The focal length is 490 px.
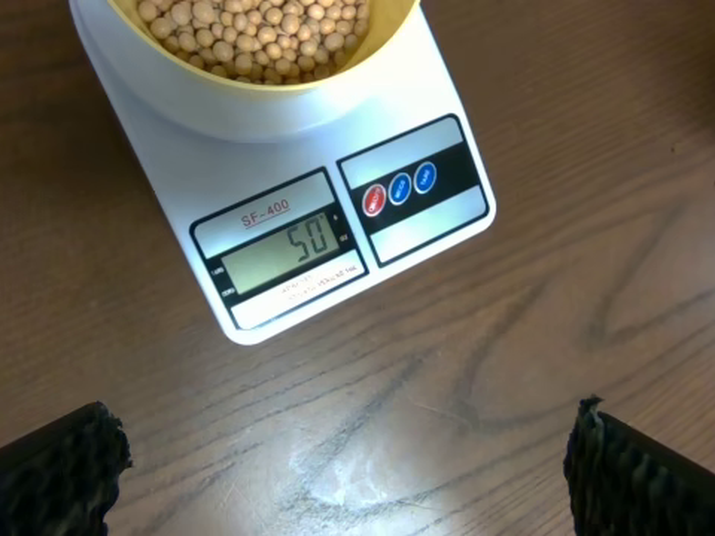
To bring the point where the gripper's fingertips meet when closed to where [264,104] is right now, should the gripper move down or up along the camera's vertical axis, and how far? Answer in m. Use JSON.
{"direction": "up", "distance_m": 0.100}

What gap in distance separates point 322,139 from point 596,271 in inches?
7.15

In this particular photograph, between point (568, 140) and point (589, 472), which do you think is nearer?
point (589, 472)

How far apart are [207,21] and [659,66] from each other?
27.6 cm

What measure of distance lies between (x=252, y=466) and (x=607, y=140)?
27.2cm

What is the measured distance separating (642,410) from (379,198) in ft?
0.69

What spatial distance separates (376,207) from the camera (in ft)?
0.77

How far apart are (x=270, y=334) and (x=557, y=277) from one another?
168 mm

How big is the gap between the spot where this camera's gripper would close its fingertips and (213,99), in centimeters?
14.7

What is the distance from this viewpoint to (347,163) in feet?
0.74

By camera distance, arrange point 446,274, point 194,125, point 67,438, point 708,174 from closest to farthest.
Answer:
point 67,438, point 194,125, point 446,274, point 708,174

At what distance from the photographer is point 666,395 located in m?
0.30

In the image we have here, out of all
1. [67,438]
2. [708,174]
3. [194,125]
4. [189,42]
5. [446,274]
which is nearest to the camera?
[67,438]

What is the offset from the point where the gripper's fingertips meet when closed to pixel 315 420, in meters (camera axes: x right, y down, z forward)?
(-0.019, 0.043, 0.147)

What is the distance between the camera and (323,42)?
194 mm

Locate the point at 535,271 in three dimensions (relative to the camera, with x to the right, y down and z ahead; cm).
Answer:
(10.1, 0.2, 27.7)

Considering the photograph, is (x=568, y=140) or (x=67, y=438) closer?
(x=67, y=438)

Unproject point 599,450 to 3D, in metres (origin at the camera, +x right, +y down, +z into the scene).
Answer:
(0.045, 0.034, 0.090)

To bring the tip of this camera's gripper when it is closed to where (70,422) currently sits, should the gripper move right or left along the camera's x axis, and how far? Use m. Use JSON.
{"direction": "left", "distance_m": 0.047}

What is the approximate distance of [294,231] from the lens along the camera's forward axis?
0.728 feet

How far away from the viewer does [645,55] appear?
0.986 ft

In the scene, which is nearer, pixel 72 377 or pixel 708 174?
pixel 72 377

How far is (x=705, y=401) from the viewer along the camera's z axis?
307mm

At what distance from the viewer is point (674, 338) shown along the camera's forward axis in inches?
11.88

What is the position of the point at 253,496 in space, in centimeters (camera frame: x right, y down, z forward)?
(-5.1, 11.2, 23.4)

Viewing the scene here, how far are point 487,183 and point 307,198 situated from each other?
95 mm

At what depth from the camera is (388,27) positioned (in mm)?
178
